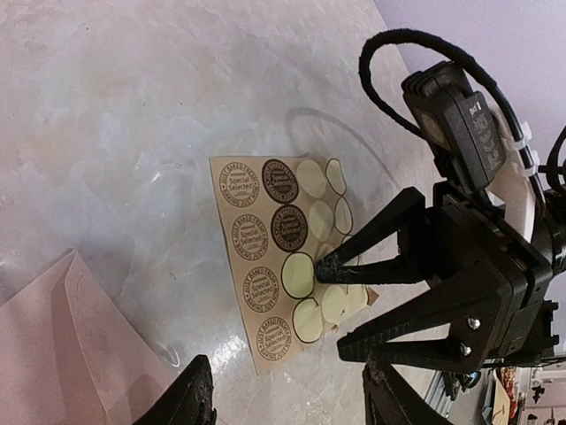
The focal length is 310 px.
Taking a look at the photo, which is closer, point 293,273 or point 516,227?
point 516,227

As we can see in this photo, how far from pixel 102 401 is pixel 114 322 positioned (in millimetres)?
34

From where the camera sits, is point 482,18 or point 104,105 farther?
point 482,18

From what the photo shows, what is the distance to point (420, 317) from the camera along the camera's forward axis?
0.118 m

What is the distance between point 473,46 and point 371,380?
1.812ft

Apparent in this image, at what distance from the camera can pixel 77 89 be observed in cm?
10.8

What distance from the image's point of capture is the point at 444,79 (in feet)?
0.338

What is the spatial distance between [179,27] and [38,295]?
0.154 metres

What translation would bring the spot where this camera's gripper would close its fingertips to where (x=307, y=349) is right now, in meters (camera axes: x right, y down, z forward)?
(0.013, 0.031, 0.081)

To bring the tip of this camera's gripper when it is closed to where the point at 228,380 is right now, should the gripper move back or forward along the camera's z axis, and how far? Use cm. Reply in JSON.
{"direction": "forward", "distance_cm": 4.1}

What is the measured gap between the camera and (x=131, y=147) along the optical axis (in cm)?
12.4

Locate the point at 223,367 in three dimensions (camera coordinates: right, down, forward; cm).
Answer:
(-2.9, 7.3, 13.5)

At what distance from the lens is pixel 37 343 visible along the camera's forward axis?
0.268 feet

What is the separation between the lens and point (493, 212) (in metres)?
0.137

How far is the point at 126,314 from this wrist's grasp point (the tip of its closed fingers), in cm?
6.6

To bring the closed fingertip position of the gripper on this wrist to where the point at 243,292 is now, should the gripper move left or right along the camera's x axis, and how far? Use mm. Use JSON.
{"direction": "left", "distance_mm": 21}

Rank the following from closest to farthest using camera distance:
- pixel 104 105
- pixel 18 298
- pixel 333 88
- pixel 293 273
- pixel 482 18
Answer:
pixel 18 298 < pixel 104 105 < pixel 293 273 < pixel 333 88 < pixel 482 18

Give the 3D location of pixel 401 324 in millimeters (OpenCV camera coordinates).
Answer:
(50, 48, 122)

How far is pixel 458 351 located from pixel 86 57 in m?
0.227

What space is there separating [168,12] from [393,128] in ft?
0.877

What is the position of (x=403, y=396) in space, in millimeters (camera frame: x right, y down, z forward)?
(30, 46, 65)

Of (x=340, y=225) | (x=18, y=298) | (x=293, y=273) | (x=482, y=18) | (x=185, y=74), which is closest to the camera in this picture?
(x=18, y=298)

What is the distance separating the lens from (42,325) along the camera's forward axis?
85 millimetres

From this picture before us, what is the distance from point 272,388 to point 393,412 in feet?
0.339

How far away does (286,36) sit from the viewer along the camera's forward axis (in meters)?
0.221

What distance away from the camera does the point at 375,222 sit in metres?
0.180

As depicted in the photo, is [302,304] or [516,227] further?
[302,304]
